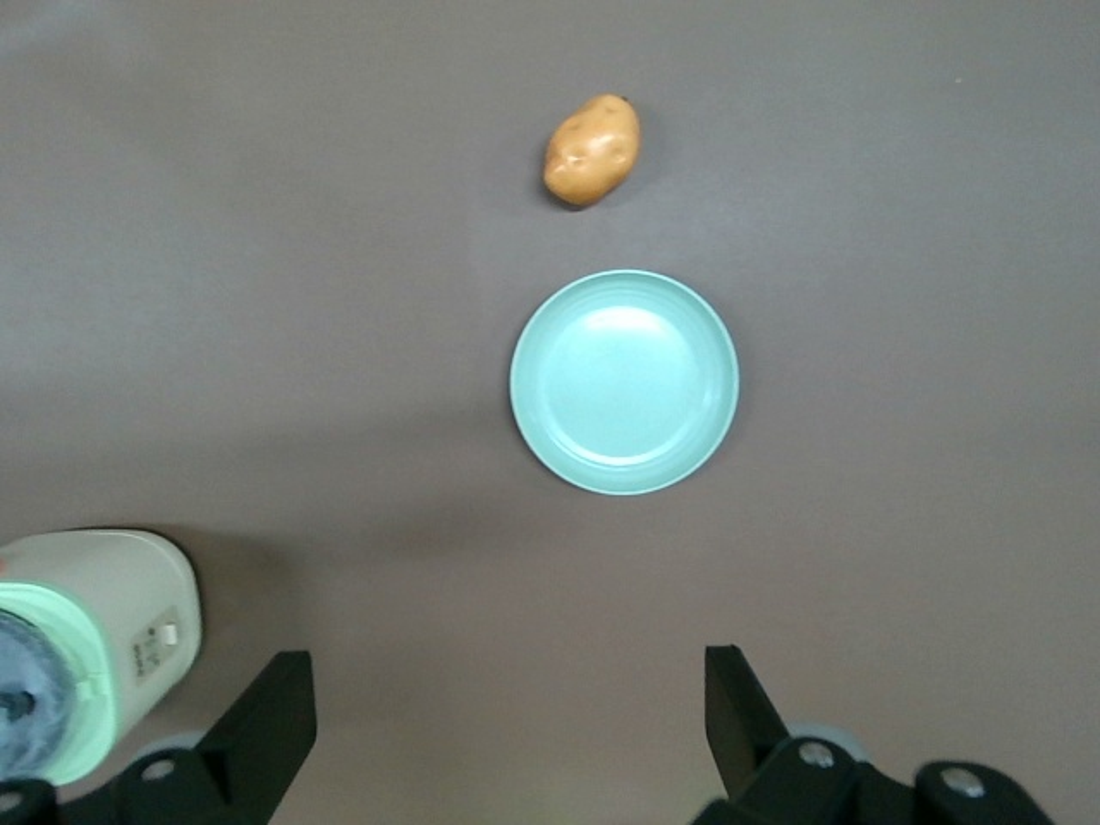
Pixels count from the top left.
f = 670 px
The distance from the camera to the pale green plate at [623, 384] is 59.1 centimeters.
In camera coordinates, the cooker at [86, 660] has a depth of 47.4 centimeters.
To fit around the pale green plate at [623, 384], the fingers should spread 20.1 centimeters.
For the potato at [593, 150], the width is 9.1 centimeters.
